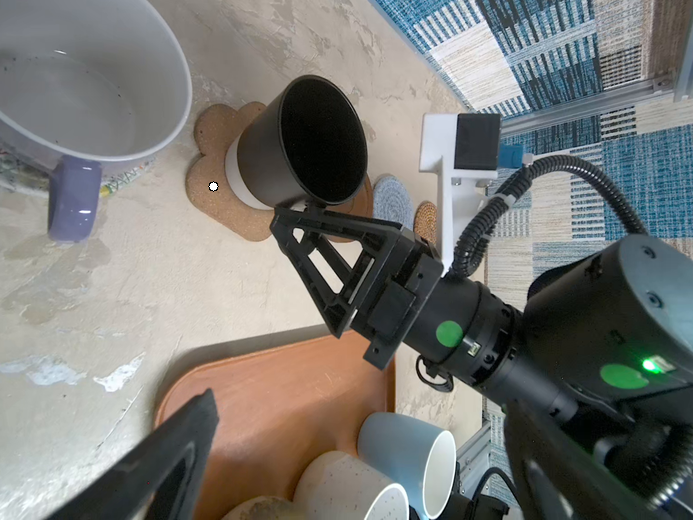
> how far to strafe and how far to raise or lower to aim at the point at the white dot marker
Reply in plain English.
Needs 4.9 inches left and 0.4 inches up to point at the point at the white dot marker.
